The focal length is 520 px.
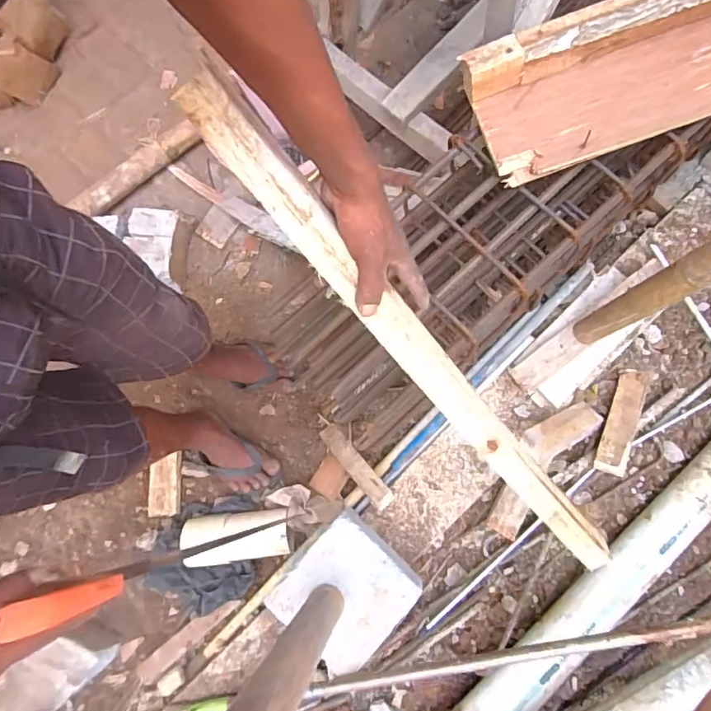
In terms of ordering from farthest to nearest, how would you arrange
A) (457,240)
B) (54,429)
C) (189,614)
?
1. (189,614)
2. (457,240)
3. (54,429)

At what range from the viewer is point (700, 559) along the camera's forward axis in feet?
3.17

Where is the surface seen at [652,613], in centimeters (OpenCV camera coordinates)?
(53.8, 46.5, 93.6)

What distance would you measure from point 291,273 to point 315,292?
7.6 cm

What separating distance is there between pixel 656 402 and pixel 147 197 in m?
1.22

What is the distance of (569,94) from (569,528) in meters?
0.58

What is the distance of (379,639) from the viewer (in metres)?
0.90

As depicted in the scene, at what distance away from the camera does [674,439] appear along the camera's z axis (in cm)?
103.1

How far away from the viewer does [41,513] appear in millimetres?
1144

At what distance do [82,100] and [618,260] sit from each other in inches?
53.06

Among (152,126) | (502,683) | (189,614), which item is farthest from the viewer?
(152,126)

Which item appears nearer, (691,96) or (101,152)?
(691,96)

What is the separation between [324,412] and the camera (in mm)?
1128

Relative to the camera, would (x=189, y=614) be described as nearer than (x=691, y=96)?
No

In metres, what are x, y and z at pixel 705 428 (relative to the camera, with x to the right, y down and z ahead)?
(0.718, 0.150, 1.028)

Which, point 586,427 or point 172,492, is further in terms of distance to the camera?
point 172,492

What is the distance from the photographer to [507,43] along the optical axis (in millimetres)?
651

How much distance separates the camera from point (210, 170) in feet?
4.14

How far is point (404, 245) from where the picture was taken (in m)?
0.47

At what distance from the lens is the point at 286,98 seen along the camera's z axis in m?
0.36

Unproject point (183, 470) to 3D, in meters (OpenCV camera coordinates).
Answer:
(-0.359, 0.240, 1.143)

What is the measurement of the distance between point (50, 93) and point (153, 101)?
9.79 inches

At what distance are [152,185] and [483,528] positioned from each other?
1064mm
